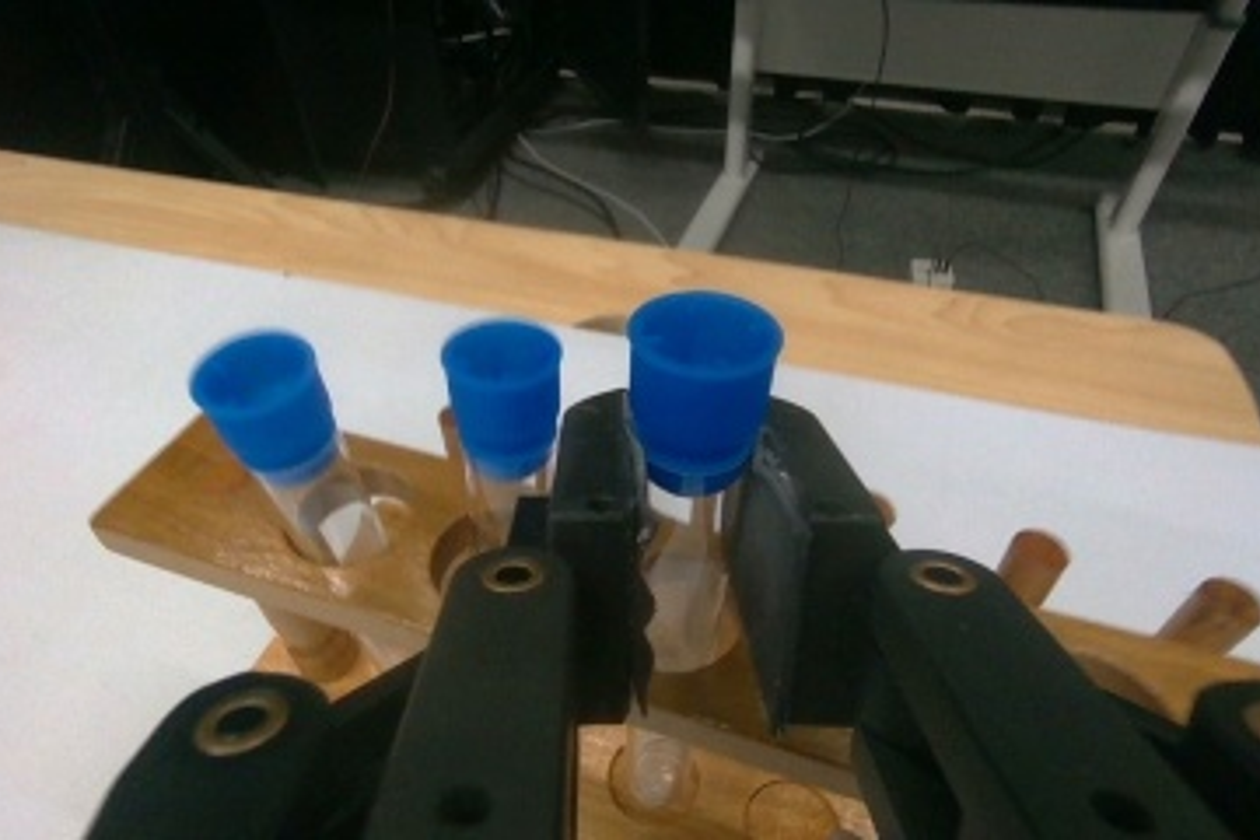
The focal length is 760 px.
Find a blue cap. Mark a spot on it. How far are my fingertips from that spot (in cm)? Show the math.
Where the fingertips would meet: at (667, 463), depth: about 11.2 cm
Blue cap: at (502, 355), depth: about 10.4 cm
Forward = object depth - fingertip depth = 10.4 - 11.2 = -0.8 cm
Right of the fingertips: about -2.3 cm
Down from the fingertips: about -1.5 cm
Straight-line distance = sqrt(forward^2 + right^2 + down^2) = sqrt((-0.8)^2 + (-2.3)^2 + (-1.5)^2) = 2.9 cm
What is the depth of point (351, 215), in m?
0.43
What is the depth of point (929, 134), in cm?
180.7
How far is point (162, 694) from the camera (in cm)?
20.3
